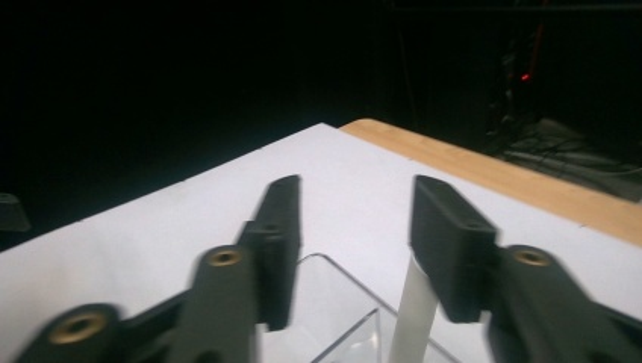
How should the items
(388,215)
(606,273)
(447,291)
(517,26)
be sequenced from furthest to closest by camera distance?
(517,26), (388,215), (606,273), (447,291)

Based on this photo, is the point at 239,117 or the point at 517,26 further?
the point at 517,26

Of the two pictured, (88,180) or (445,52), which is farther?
(445,52)

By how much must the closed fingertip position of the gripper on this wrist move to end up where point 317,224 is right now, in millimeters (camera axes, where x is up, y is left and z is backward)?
(-40, 12, -243)

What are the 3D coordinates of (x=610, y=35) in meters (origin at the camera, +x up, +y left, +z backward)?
(0.630, -1.255, -1.415)

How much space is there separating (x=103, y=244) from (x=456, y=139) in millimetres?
1656

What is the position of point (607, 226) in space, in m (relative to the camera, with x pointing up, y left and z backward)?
(-0.044, -0.284, -0.322)

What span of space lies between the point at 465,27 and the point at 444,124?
45.5cm

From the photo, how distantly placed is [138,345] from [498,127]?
6.515ft

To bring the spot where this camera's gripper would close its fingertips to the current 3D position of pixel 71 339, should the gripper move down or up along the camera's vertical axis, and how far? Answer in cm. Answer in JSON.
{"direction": "down", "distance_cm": 1.8}

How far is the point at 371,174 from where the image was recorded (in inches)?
17.00

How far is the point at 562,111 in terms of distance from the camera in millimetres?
1708

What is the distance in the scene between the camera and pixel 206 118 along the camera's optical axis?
0.717 m

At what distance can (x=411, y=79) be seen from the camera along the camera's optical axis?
1.550 m

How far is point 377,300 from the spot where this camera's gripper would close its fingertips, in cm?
6.2

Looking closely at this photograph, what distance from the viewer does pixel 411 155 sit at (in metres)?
0.500

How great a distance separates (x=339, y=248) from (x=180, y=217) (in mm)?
199

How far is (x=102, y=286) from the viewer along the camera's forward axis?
0.307 meters

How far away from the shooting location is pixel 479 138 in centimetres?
164.6

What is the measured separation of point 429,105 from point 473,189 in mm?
1389

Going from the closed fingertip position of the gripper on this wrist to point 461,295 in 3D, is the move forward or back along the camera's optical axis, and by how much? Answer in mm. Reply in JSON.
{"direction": "back", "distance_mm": 38}

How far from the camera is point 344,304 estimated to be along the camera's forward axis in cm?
17.5

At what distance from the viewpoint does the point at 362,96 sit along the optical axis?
3.851 feet

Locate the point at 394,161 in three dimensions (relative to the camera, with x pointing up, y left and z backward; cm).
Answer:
(2.8, -10.3, -45.7)

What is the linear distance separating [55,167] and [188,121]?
0.242 meters

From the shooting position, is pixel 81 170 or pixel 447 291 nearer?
pixel 447 291

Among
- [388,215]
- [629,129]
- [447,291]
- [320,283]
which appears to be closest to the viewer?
[447,291]
